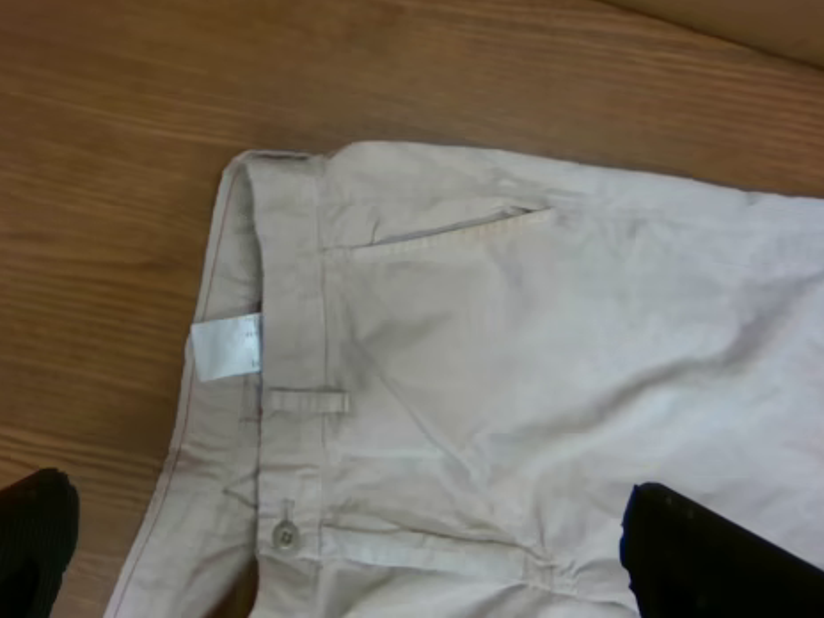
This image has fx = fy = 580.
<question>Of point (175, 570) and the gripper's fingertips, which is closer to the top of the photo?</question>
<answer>The gripper's fingertips</answer>
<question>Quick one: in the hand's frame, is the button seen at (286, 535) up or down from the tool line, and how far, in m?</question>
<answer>0.229m down</answer>
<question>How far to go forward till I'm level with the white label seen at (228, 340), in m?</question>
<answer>Around 0.253m</answer>
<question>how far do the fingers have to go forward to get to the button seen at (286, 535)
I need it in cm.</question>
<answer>Around 19.6cm</answer>
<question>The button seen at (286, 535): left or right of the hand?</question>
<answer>Left</answer>
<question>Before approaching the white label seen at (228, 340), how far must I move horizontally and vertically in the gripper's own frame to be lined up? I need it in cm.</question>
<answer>8.1cm left, 11.5cm down</answer>
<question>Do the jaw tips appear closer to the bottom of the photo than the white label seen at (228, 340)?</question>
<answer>Yes</answer>
